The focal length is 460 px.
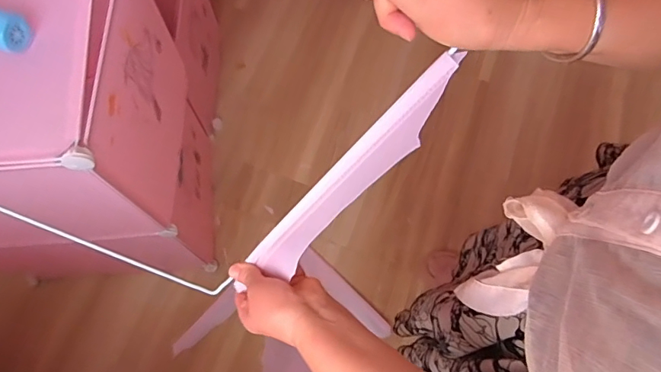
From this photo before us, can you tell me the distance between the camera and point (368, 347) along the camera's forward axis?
361 millimetres

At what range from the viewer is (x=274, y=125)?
1.494 m

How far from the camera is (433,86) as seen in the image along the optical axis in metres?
0.322

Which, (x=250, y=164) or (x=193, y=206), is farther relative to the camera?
(x=250, y=164)

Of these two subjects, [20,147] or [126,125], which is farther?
[126,125]

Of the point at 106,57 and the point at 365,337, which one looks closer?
the point at 365,337

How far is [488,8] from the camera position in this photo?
0.271m

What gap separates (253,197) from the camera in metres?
1.379

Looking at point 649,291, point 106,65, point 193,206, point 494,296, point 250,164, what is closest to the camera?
point 649,291

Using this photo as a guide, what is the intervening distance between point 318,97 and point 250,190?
0.380 m

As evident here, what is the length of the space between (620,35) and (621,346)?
0.199m

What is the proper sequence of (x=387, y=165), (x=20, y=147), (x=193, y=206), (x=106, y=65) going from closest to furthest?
1. (x=387, y=165)
2. (x=20, y=147)
3. (x=106, y=65)
4. (x=193, y=206)

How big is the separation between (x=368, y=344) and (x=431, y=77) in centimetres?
20.8

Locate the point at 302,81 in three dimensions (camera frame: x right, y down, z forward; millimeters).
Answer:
(-90, -340, 1505)

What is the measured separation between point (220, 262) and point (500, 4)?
1.094 metres

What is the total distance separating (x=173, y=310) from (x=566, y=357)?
1306mm

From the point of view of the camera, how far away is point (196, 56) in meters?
1.292

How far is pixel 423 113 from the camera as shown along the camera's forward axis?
0.324 m

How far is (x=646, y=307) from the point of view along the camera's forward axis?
19.0 cm

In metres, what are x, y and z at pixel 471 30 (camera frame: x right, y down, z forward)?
(0.085, -0.093, 0.279)

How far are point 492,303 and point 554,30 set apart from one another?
21.3 cm

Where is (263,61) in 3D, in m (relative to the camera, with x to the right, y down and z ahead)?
(-0.217, -0.406, 1.513)

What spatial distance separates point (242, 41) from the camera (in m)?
1.459
